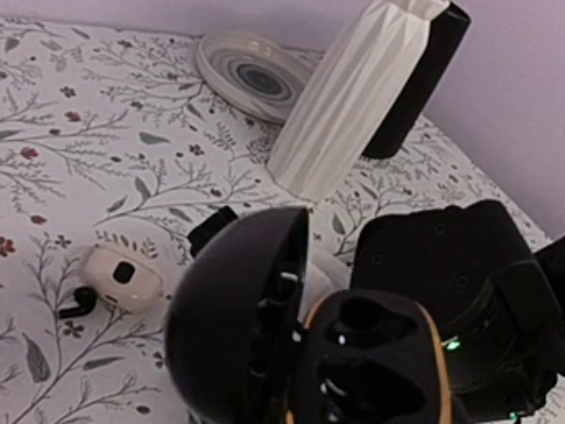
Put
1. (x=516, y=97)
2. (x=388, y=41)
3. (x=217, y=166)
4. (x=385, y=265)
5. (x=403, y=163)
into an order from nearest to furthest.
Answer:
(x=385, y=265) < (x=388, y=41) < (x=217, y=166) < (x=403, y=163) < (x=516, y=97)

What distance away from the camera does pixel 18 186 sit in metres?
0.41

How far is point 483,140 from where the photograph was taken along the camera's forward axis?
2.939ft

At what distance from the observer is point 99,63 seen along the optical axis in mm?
585

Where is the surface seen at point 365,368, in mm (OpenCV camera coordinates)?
(12, 24, 82)

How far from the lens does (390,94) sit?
19.79 inches

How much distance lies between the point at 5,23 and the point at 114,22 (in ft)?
0.49

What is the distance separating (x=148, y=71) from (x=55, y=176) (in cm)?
22.8

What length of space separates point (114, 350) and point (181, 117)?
0.30 m

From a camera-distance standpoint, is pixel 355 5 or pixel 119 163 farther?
pixel 355 5

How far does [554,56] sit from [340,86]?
0.48m

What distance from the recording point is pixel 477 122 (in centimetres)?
89.8

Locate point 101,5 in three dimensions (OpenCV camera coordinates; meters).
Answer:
(-0.227, -0.243, 0.629)

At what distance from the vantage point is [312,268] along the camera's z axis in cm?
46.7

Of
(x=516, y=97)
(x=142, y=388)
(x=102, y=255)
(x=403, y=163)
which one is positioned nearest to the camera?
(x=142, y=388)

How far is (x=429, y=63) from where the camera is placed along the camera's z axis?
2.046 ft

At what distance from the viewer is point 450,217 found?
0.691 feet

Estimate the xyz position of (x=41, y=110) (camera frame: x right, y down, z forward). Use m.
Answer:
(-0.226, -0.087, 0.485)

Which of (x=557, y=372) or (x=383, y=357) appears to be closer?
(x=383, y=357)

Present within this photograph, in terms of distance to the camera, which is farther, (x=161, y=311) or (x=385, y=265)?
(x=161, y=311)

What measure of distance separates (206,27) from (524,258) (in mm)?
655

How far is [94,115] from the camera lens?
1.694ft

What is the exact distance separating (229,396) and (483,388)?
0.593 feet
